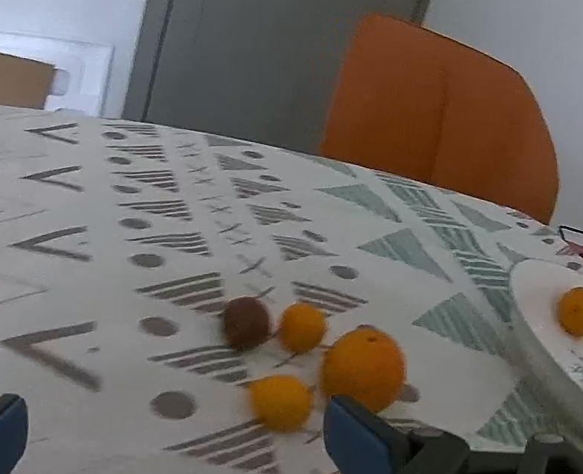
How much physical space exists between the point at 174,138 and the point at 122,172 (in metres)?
0.100

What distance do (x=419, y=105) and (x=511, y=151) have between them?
0.639 feet

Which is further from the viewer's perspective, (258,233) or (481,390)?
(258,233)

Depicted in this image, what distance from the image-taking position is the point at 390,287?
1.187 feet

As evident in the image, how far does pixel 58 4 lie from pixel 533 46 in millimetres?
1303

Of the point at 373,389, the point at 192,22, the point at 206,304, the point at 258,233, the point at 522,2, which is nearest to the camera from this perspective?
the point at 373,389

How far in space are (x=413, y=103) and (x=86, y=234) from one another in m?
0.640

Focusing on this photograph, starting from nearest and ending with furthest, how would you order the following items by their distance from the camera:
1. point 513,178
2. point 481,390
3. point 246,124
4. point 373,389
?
point 373,389, point 481,390, point 513,178, point 246,124

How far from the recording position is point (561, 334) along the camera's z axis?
39.7 centimetres

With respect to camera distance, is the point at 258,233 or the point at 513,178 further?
the point at 513,178

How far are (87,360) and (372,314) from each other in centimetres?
17.4

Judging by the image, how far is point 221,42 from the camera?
62.88 inches

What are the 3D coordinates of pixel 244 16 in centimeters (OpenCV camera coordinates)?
(-12.1, -66.3, 158.0)

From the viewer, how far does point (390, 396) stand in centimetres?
25.0

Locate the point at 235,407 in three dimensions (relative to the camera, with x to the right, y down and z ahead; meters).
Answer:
(-0.023, 0.073, 0.232)

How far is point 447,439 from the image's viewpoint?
3.92 inches

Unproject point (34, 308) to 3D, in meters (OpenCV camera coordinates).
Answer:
(-0.116, 0.032, 0.232)

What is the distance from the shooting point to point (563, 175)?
1.176 m

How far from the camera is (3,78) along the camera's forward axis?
1401mm

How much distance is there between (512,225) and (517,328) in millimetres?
290

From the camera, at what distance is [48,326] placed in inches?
8.93

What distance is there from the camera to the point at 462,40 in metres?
1.547

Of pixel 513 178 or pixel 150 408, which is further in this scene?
pixel 513 178
